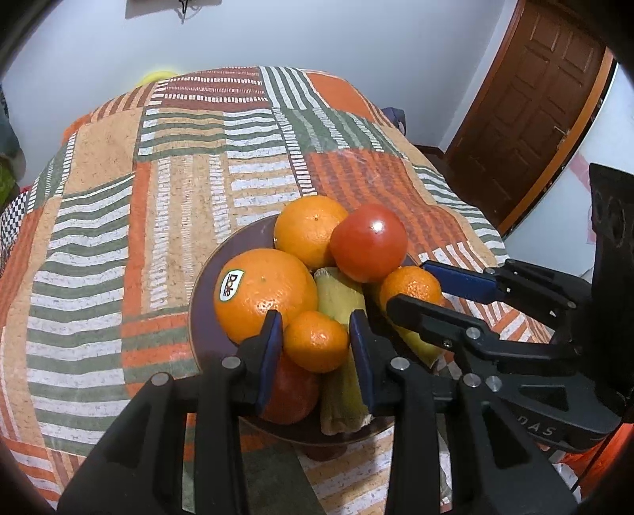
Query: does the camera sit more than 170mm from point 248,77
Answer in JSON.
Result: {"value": true}
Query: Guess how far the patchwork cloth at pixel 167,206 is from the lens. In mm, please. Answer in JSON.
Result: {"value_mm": 215}
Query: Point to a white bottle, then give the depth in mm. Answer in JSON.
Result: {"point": null, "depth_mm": null}
